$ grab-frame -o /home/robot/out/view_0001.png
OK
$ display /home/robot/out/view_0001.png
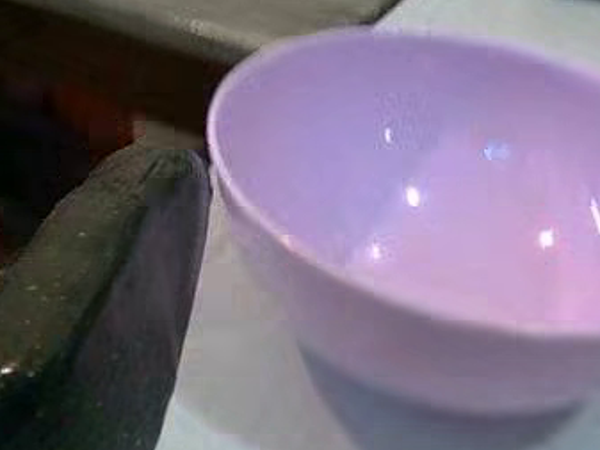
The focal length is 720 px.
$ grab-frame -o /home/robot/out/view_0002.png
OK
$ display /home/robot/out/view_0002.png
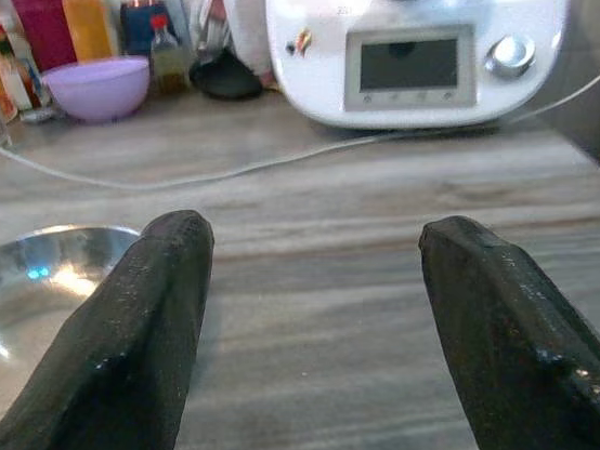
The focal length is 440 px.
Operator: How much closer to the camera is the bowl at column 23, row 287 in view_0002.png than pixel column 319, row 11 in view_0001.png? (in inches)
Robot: 6.5 inches
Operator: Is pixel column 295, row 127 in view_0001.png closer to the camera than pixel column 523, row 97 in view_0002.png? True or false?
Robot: true
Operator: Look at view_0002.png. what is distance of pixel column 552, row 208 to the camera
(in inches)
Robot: 11.7 inches
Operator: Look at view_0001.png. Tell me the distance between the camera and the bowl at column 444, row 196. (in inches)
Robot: 9.7 inches
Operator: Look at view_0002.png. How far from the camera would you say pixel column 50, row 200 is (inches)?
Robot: 14.9 inches
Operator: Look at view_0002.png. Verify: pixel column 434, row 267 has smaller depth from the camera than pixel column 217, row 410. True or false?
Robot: true
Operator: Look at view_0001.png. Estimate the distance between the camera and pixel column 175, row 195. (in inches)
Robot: 3.4 inches
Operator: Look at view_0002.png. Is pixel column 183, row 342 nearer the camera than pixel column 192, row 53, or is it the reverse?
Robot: pixel column 183, row 342
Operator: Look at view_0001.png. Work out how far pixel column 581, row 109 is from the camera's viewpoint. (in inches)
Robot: 9.3 inches
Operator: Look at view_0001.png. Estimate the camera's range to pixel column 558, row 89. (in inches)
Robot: 9.5 inches
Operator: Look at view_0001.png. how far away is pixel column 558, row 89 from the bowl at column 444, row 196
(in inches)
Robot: 2.1 inches
